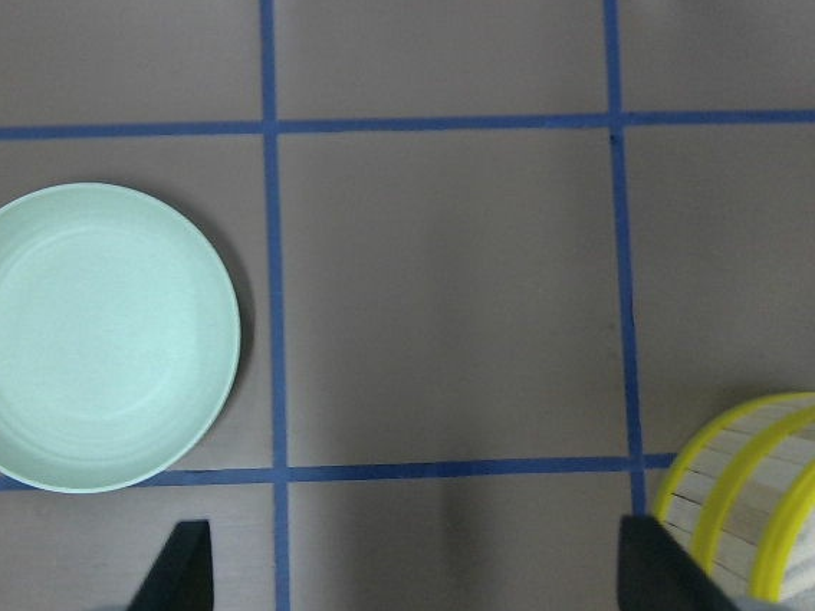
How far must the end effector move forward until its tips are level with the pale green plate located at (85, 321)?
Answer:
Approximately 11.7 inches.
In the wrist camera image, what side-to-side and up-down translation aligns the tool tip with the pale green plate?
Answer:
7.9 inches to the left and 0.3 inches up.
